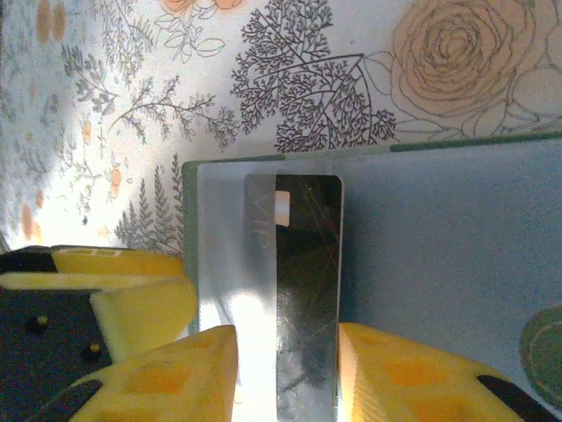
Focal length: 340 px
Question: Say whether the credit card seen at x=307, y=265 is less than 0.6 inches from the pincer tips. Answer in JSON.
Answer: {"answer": false}

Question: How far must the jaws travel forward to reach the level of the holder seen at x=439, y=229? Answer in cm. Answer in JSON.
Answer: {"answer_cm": 1.4}

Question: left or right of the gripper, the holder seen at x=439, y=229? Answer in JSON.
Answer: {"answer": "right"}

